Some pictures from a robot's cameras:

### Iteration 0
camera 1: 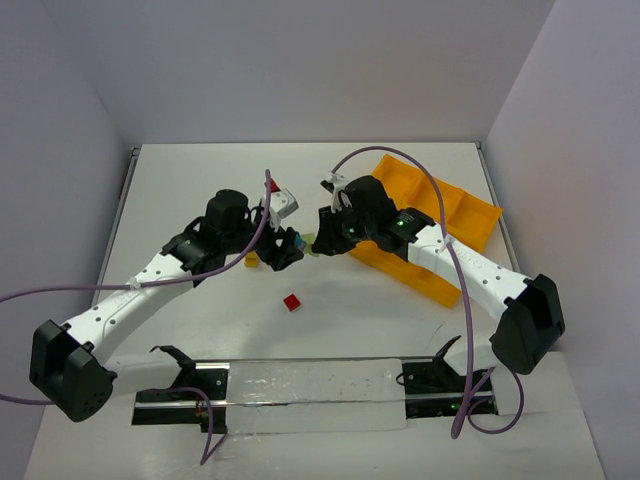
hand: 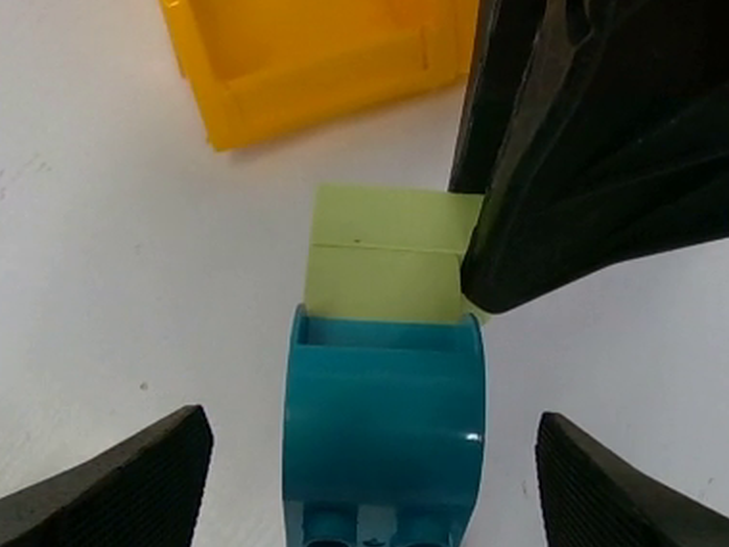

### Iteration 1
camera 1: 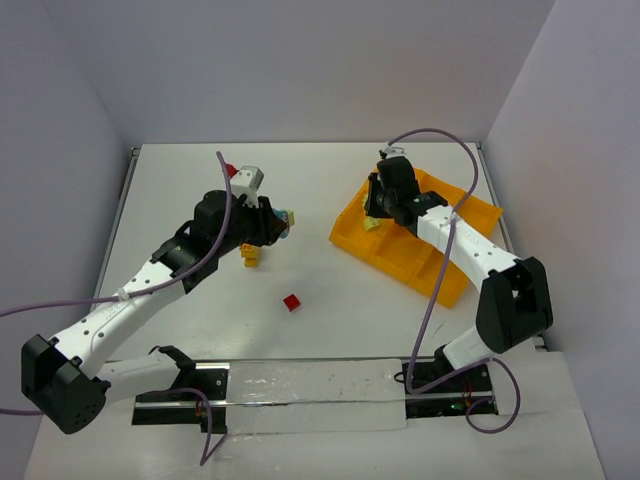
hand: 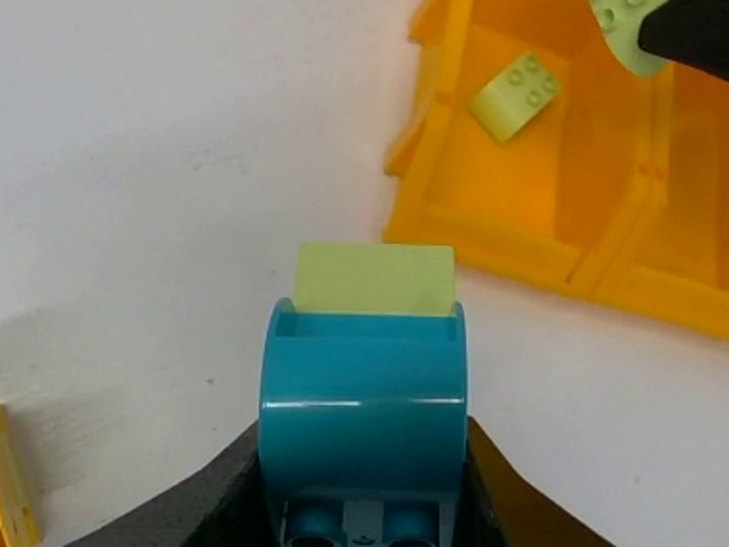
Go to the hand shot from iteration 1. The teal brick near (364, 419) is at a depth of 11 cm.
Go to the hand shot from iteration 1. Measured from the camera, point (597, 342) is 43 cm away.
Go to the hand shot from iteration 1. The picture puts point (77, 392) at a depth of 34 cm.
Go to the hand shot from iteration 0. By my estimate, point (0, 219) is 35 cm from the camera.
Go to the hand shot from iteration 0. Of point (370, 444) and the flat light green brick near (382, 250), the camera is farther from the flat light green brick near (382, 250).
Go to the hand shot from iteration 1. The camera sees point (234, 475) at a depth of 11 cm.
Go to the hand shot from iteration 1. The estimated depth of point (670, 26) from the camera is 29 cm.
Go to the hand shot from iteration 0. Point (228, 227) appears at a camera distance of 36 cm.
